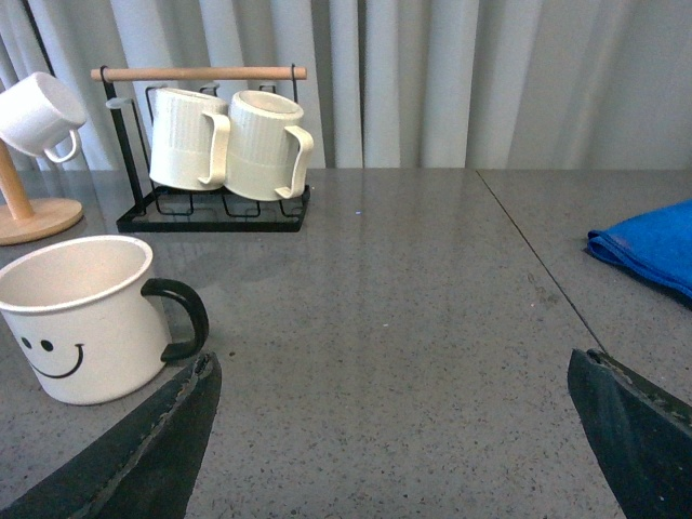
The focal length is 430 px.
> Check whether the spot at (70, 324) lies at a greater depth than the spot at (376, 143). Return a boolean.
false
> Is the spot at (254, 78) located more distant from the camera compared to the spot at (532, 178)? Return a boolean.
false
> Given the spot at (593, 190) and the spot at (537, 254), return the one closer to the camera.
the spot at (537, 254)
> Estimate how far from the lens the spot at (287, 234) is. Round it.
about 21 inches
> How far do you reckon the spot at (254, 78) is from the spot at (287, 234)? Round it.
about 7 inches
> If you measured straight from the spot at (376, 143) to the spot at (537, 254) with a ruler, what would you get? Round it.
about 14 inches
> Judging from the image, how far is the spot at (532, 178) from the spot at (593, 190)? Round it.
about 4 inches
